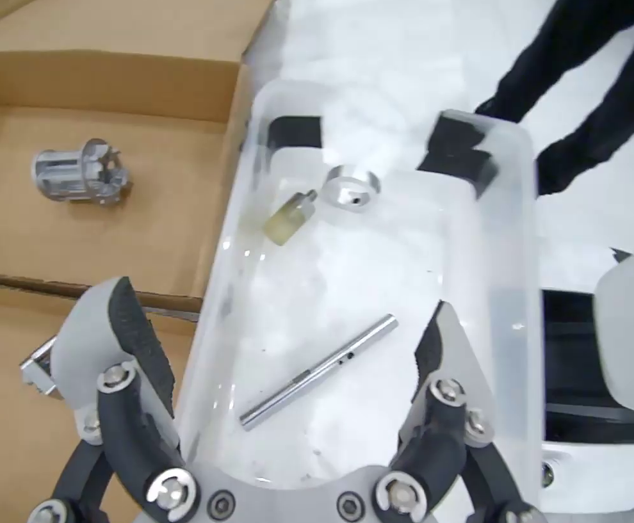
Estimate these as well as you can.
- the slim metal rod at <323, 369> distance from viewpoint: 9.9 inches
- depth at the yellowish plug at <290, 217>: 10.9 inches
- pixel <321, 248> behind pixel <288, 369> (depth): 1.7 inches
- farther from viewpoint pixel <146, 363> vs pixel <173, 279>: Pixel <173, 279>
